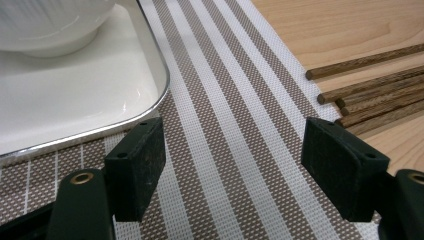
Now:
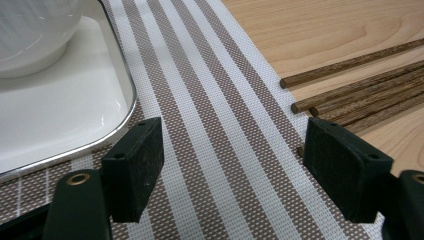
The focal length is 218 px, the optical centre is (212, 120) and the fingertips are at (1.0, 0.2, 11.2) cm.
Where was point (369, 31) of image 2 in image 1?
[393, 29]
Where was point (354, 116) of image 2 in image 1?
[381, 109]
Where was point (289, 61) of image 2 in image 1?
[314, 54]
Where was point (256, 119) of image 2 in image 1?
[283, 108]
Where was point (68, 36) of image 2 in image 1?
[100, 22]
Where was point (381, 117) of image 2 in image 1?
[408, 111]
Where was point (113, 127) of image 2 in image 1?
[135, 114]
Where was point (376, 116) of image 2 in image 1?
[403, 110]
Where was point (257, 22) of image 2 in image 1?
[281, 16]
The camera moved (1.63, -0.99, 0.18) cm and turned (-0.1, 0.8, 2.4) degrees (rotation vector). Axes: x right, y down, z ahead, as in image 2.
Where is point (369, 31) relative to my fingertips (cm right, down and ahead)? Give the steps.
Match in image 1: (393, 29)
Lens distortion: small
Without the rotation = (393, 29) rotated by (0.1, -0.8, -2.4) degrees = (384, 22)
Shift in x = 384 - 369 = 15 px
Pixels from centre = 384 - 212 = 172 px
Depth = (focal length * move right - pixels from centre * move ahead) / shift = (218 * 1.63 - 172 * 0.18) / 15 = (355.34 - 30.96) / 15 = 324.38 / 15 = 21.6 cm
Right of the camera ≈ 15.8 cm
Down from the camera ≈ -8.9 cm
Offset = (right, down, depth) - fingertips = (15.8, -8.9, 21.6) - (1.0, 0.2, 11.2) = (14.8, -9.1, 10.4) cm
Between the fingers? no
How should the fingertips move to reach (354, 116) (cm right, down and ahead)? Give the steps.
Match in image 1: (381, 109)
Lens distortion: small
Without the rotation = (381, 109) rotated by (0.1, -0.8, -2.4) degrees = (376, 102)
Shift in x = 376 - 354 = 22 px
Pixels from centre = 376 - 212 = 164 px
Depth = (focal length * move right - pixels from centre * move ahead) / shift = (218 * 1.63 - 164 * 0.18) / 22 = (355.34 - 29.52) / 22 = 325.82 / 22 = 14.8 cm
Right of the camera ≈ 9.8 cm
Down from the camera ≈ -0.3 cm
Offset = (right, down, depth) - fingertips = (9.8, -0.3, 14.8) - (1.0, 0.2, 11.2) = (8.8, -0.5, 3.6) cm
Between the fingers? no
